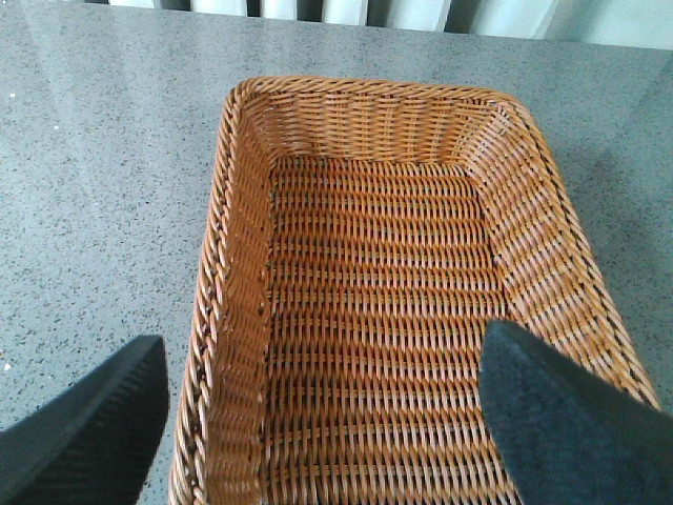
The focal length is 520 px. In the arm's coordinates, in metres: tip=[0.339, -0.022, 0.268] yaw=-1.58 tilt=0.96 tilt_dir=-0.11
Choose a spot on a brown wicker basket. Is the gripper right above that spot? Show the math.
Brown wicker basket: at (389, 216)
Spot straight below the gripper: (271, 496)
Gap right in the image ≈ 0.075 m
Gap up in the image ≈ 0.198 m
Image right, in the arm's axes = (cos(yaw), sin(yaw)) = (cos(-1.58), sin(-1.58)) = (-0.009, -1.000)
Image up, in the arm's axes = (-sin(yaw), cos(yaw)) = (1.000, -0.009)
Move = gap right * image right + gap up * image up = 0.075 * (-0.009, -1.000) + 0.198 * (1.000, -0.009) = (0.197, -0.077) m
Goal = tip + move = (0.339, -0.022) + (0.197, -0.077) = (0.536, -0.099) m
Length of the move = sqrt(0.197^2 + (-0.077)^2) = 0.212 m
Lined up (within 0.02 m)? 0.212 >= 0.02, so no
